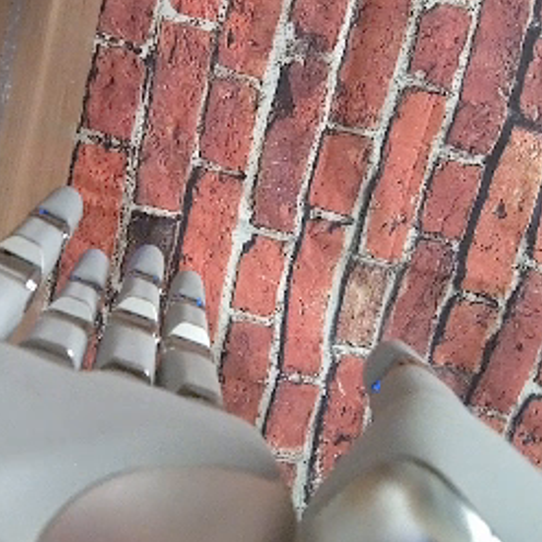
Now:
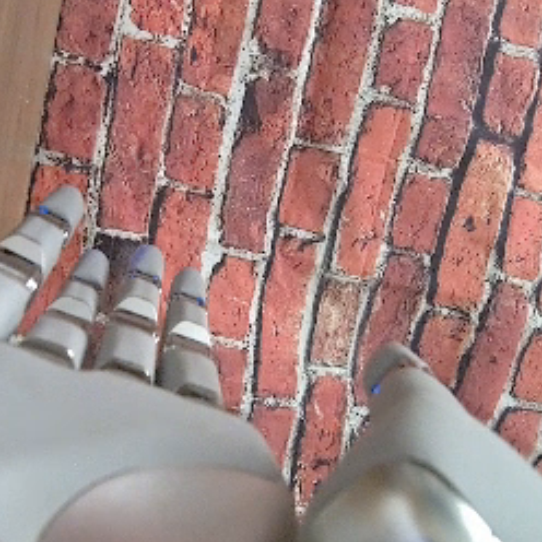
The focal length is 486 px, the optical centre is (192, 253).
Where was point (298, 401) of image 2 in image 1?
[322, 378]
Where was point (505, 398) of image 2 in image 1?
[530, 385]
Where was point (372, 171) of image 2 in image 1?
[403, 156]
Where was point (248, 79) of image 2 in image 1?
[283, 62]
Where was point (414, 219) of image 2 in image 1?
[444, 204]
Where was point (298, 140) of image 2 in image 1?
[330, 124]
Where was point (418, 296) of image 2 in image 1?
[445, 280]
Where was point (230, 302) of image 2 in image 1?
[258, 280]
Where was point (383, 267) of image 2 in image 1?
[411, 251]
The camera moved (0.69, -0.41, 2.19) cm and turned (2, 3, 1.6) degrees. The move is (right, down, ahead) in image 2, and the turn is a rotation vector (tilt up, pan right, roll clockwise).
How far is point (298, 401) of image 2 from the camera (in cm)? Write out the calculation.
In image 1: (322, 378)
Lens distortion: small, but non-square pixels can throw off triangulation
Depth ≈ 58.5 cm
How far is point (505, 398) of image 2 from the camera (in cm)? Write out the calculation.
In image 1: (530, 385)
Lens distortion: small, but non-square pixels can throw off triangulation
Depth ≈ 62.7 cm
